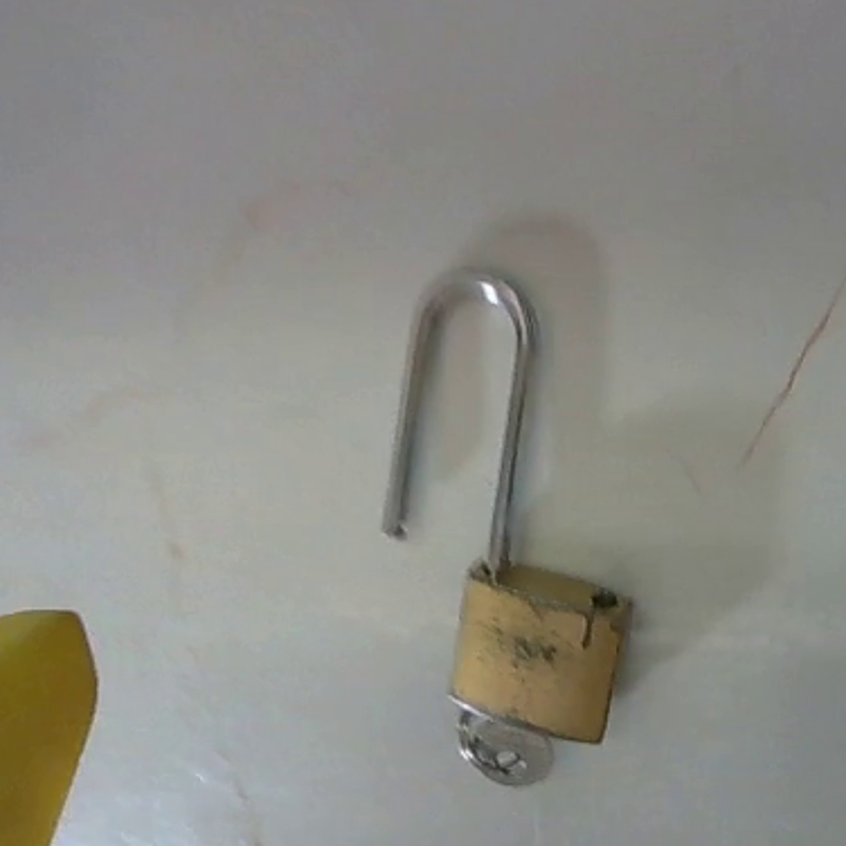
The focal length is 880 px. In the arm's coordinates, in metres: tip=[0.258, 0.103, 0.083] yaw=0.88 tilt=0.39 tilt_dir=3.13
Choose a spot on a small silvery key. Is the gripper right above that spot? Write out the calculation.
Small silvery key: at (502, 750)
Where the gripper would land: (619, 472)
Error right in the image ≈ -0.021 m
Error up in the image ≈ -0.059 m
Image right, in the arm's axes = (cos(yaw), sin(yaw)) = (cos(0.88), sin(0.88)) = (0.637, 0.771)
Image up, in the arm's axes = (-sin(yaw), cos(yaw)) = (-0.771, 0.637)
Move = error right × image right + error up × image up = -0.021 × (0.637, 0.771) + (-0.059) × (-0.771, 0.637) = (0.032, -0.054) m
Target = tip + move = (0.258, 0.103) + (0.032, -0.054) = (0.290, 0.049) m
Length of the move = √(0.032² + (-0.054)²) = 0.063 m
Lined up (within 0.02 m)? 0.063 ≥ 0.02, so no
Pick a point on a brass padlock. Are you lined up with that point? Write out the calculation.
Brass padlock: at (538, 649)
Where the gripper would land: (619, 472)
Error right in the image ≈ -0.011 m
Error up in the image ≈ -0.030 m
Image right, in the arm's axes = (cos(yaw), sin(yaw)) = (cos(0.88), sin(0.88)) = (0.637, 0.771)
Image up, in the arm's axes = (-sin(yaw), cos(yaw)) = (-0.771, 0.637)
Move = error right × image right + error up × image up = -0.011 × (0.637, 0.771) + (-0.030) × (-0.771, 0.637) = (0.016, -0.028) m
Target = tip + move = (0.258, 0.103) + (0.016, -0.028) = (0.274, 0.075) m
Length of the move = √(0.016² + (-0.028)²) = 0.032 m
Lined up (within 0.02 m)? 0.032 ≥ 0.02, so no
